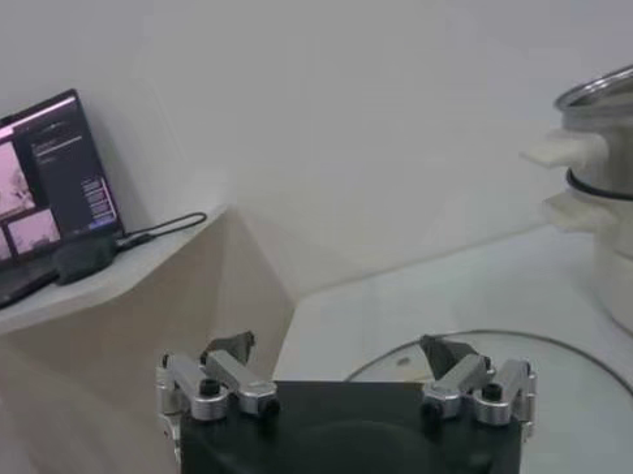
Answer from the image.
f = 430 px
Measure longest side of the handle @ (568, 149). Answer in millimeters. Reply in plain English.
60 mm, roughly.
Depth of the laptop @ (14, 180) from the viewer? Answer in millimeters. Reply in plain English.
It's roughly 726 mm from the lens.
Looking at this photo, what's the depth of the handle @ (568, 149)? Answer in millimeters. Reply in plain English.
I'd say 342 mm.
